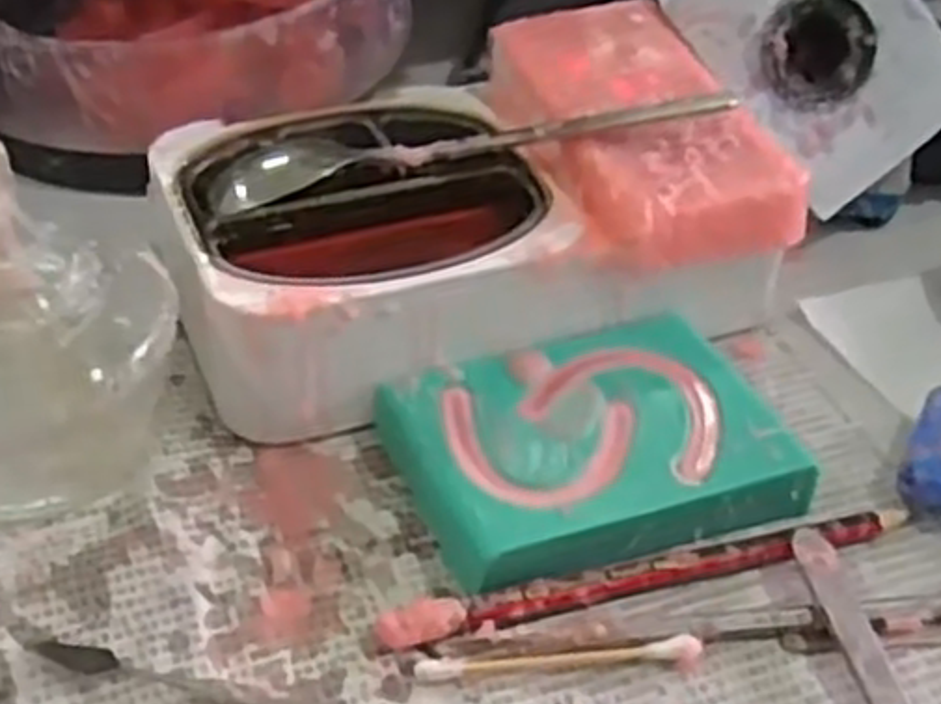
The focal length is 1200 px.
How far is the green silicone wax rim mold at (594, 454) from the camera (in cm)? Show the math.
Edge pixels: (409, 495), (771, 406)
Actual size parallel to the image plane: about 10.9 cm
Size in pixels = sqrt((771 - 409)^2 + (495 - 406)^2) = 373 px
Depth = focal length * actual size / size in pixels = 1200 * 10.9 / 373 = 35.1 cm
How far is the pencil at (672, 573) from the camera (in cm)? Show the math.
Edge pixels: (372, 636), (902, 510)
Actual size parallel to the image plane: about 14.7 cm
Size in pixels = sqrt((902 - 372)^2 + (636 - 510)^2) = 545 px
Depth = focal length * actual size / size in pixels = 1200 * 14.7 / 545 = 32.4 cm
